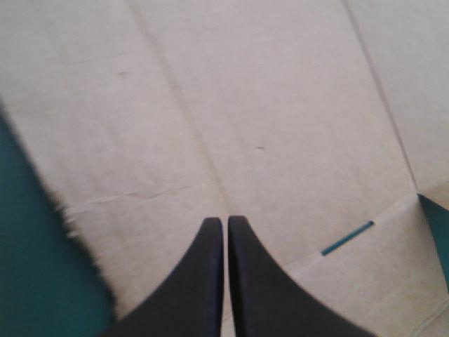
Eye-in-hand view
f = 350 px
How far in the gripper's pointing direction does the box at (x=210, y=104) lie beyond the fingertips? Still 14.1 cm.
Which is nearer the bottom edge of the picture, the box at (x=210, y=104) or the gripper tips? The gripper tips are nearer the bottom of the picture than the box at (x=210, y=104).
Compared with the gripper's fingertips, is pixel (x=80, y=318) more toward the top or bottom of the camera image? Pixel (x=80, y=318) is closer to the bottom edge than the gripper's fingertips.
